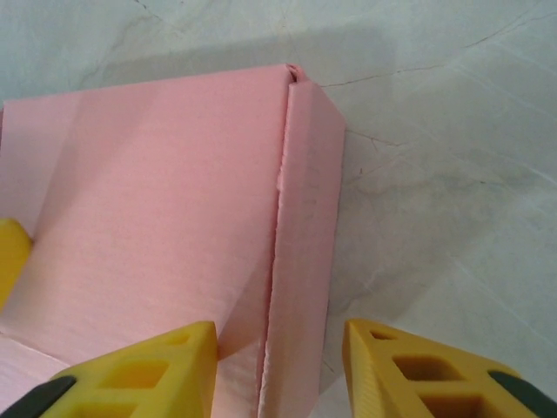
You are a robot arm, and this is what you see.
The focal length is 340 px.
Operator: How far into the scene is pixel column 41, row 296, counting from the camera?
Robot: Roughly 13.0cm from the viewpoint.
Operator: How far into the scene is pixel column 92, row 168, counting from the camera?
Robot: Roughly 12.1cm from the viewpoint.
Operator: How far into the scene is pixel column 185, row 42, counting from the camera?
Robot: Roughly 16.0cm from the viewpoint.
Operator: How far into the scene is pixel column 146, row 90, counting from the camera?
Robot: Roughly 11.1cm from the viewpoint.
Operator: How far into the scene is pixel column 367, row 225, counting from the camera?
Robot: Roughly 11.9cm from the viewpoint.
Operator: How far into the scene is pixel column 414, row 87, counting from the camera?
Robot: Roughly 11.4cm from the viewpoint.
